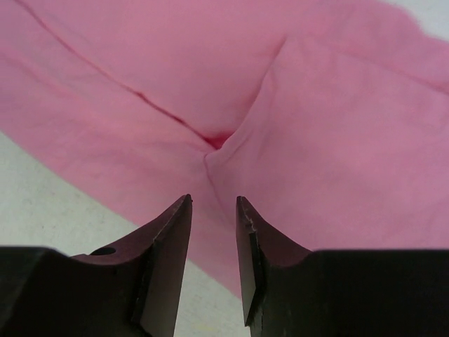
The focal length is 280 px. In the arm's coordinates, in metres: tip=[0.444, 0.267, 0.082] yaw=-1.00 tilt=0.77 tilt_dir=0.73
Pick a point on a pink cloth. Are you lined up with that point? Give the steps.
Pink cloth: at (320, 95)
Where the gripper would land if lowered vertically: (228, 185)
Error right in the image ≈ 0.064 m
Error up in the image ≈ 0.065 m
Image right, in the arm's axes = (cos(yaw), sin(yaw)) = (cos(-1.00), sin(-1.00)) = (0.540, -0.841)
Image up, in the arm's axes = (-sin(yaw), cos(yaw)) = (0.841, 0.540)
Move = error right · image right + error up · image up = 0.064 · (0.540, -0.841) + 0.065 · (0.841, 0.540) = (0.089, -0.019) m
Goal = tip + move = (0.444, 0.267) + (0.089, -0.019) = (0.533, 0.248) m
Length of the move = √(0.089² + (-0.019)²) = 0.091 m
Lined up (within 0.02 m)? 0.091 ≥ 0.02, so no
